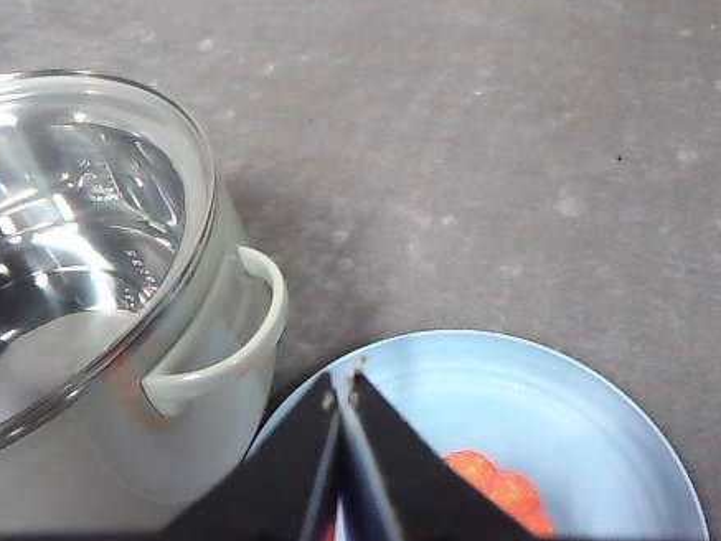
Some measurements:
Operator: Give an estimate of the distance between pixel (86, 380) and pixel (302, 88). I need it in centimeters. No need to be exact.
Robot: 40 cm or so.
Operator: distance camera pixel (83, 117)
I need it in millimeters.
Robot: Maybe 381 mm.
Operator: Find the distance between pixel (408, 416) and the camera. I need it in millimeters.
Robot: Approximately 380 mm.
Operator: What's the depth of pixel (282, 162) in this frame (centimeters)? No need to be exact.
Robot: The camera is 54 cm from pixel (282, 162).
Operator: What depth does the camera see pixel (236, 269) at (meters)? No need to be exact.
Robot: Looks like 0.31 m.
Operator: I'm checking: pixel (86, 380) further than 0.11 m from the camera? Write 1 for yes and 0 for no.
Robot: 1
